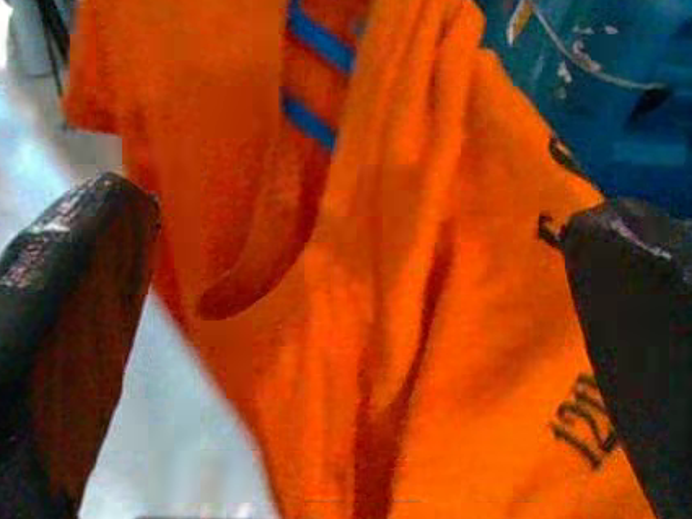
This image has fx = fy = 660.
Seen from the camera, the surface at <271, 179> lies at a depth of 26.6 cm.
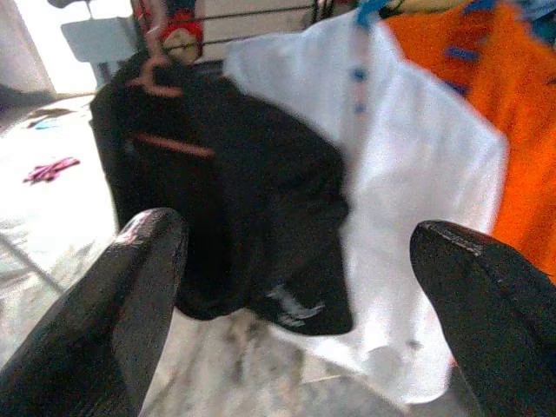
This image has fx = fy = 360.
Seen from the camera, the surface at <315, 60> lies at a depth of 41.6 cm.
